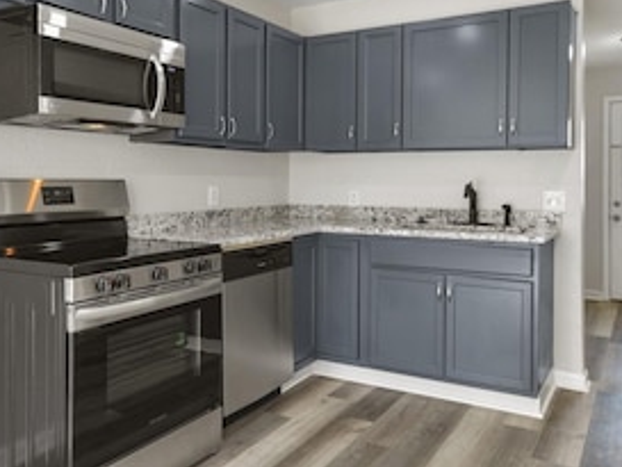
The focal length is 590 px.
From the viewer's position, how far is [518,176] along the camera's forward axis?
3.74 metres

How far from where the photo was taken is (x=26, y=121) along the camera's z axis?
2458 millimetres

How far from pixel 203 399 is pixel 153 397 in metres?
0.32

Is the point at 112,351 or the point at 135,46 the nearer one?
the point at 112,351

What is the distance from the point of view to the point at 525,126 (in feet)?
11.1

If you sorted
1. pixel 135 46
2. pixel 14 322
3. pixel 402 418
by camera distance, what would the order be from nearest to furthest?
pixel 14 322
pixel 135 46
pixel 402 418

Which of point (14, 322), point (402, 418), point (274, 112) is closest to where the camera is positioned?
point (14, 322)

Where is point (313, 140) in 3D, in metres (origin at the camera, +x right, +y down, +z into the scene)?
(0.02, -0.67, 4.10)

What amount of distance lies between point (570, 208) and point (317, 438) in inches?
79.9

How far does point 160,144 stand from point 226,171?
63 centimetres

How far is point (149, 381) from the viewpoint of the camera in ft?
7.98

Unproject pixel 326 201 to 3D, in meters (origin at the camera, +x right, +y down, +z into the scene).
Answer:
(0.12, -0.26, 4.43)

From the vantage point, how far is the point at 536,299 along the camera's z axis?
3.12m

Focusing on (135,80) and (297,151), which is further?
(297,151)

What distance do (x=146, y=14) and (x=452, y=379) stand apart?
2.55m

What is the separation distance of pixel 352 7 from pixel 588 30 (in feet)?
6.93

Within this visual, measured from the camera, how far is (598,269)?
646 cm

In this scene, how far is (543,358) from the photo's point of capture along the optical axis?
3.28 meters

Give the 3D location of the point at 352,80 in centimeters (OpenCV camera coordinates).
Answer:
(28, -105, 394)

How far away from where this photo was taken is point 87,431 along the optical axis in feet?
7.08

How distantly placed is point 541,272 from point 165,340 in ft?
6.44

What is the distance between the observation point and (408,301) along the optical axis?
11.5 ft
